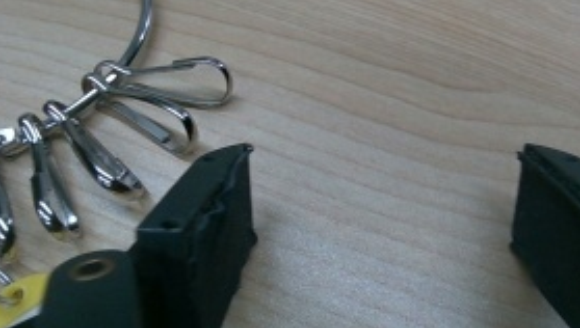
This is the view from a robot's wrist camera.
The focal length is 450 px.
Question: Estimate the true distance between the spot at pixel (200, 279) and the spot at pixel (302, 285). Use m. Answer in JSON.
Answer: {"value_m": 0.038}

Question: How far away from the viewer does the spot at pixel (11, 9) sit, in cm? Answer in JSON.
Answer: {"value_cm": 15.6}

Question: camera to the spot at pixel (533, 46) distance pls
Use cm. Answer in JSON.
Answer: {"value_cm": 12.6}

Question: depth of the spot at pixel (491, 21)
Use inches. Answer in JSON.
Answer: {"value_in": 5.2}

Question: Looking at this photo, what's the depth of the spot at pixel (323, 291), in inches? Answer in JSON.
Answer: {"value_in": 4.0}

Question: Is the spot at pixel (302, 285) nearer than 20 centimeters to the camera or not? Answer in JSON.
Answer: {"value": true}

